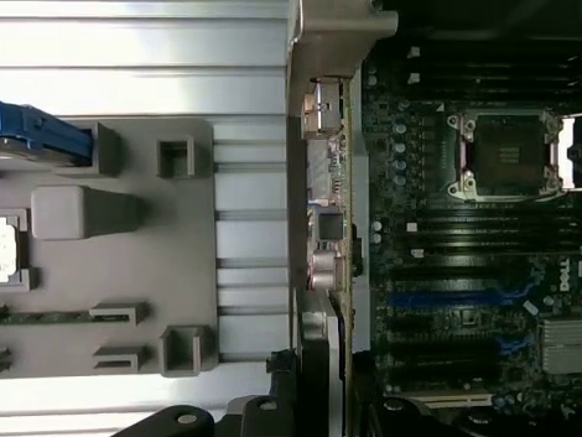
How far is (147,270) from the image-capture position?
15.74 inches

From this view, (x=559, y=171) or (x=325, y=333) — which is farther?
(x=559, y=171)

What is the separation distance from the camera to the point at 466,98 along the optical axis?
0.393m

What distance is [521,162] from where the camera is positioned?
1.298 feet

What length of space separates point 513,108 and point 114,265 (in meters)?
0.350

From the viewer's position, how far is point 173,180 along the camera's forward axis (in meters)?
0.399

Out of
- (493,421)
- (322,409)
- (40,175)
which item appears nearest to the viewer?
(493,421)

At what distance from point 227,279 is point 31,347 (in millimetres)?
168

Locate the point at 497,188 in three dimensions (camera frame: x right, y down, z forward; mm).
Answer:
(168, -24, 395)

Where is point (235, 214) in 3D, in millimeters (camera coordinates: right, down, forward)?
(-46, -3, 407)

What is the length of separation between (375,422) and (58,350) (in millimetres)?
363

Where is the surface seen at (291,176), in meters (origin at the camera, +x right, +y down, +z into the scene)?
(0.001, -0.033, 0.390)

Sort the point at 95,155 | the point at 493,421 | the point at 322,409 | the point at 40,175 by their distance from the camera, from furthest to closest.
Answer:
the point at 40,175 > the point at 95,155 > the point at 322,409 > the point at 493,421

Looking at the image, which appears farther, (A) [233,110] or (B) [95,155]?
(A) [233,110]

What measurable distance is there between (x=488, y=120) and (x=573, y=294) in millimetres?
162

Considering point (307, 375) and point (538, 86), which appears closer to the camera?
point (307, 375)

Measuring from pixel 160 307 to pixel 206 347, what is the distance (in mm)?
50

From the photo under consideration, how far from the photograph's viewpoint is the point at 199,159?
397 millimetres

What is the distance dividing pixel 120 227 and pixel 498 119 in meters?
0.307

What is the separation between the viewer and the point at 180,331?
39.2 cm

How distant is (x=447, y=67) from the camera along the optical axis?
391mm

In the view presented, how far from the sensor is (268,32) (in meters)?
0.404

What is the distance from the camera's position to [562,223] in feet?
1.308
